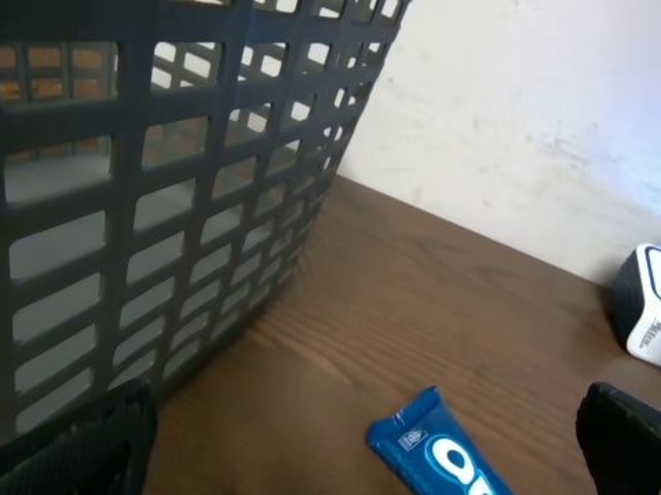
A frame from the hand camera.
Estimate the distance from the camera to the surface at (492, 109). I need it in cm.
53.1 cm.
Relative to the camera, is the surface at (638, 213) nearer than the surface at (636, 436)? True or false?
False.
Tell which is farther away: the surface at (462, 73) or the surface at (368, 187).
The surface at (368, 187).
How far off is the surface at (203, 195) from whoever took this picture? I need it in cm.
16.6 cm.
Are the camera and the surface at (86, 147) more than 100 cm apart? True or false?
False.
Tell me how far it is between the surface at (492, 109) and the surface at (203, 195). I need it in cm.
46.4 cm.
